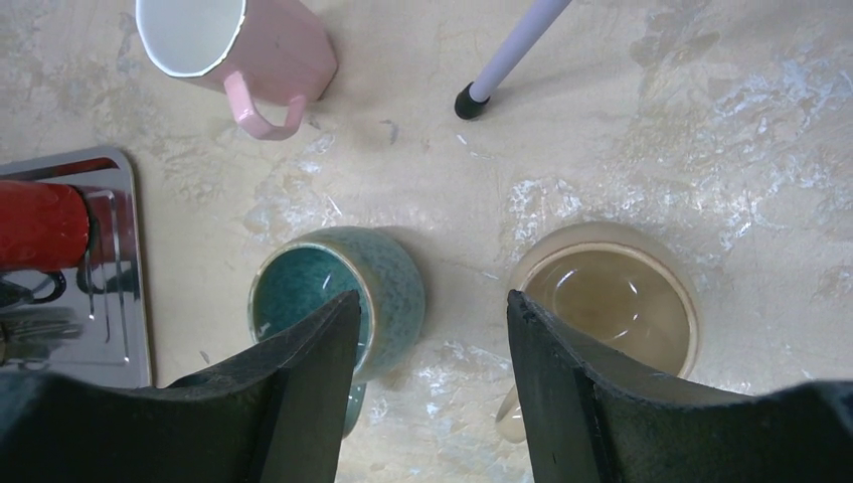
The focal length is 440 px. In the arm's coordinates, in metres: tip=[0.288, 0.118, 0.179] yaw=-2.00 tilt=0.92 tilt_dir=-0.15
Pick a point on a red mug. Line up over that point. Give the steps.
Red mug: pixel (42, 206)
Where the gripper would land: (512, 297)
Gap right in the picture ≈ -0.426 m
Gap up in the picture ≈ 0.077 m
Picture right, in the arm's axes = (cos(yaw), sin(yaw)) = (cos(-2.00), sin(-2.00)) = (-0.416, -0.909)
Picture up, in the arm's axes = (-sin(yaw), cos(yaw)) = (0.909, -0.416)
Move = gap right × picture right + gap up × picture up = -0.426 × (-0.416, -0.909) + 0.077 × (0.909, -0.416) = (0.247, 0.355) m
Target = tip + move = (0.288, 0.118) + (0.247, 0.355) = (0.535, 0.473) m
Length of the move = √(0.247² + 0.355²) = 0.432 m
Lined up before moving (within 0.02 m)? 0.432 ≥ 0.02, so no
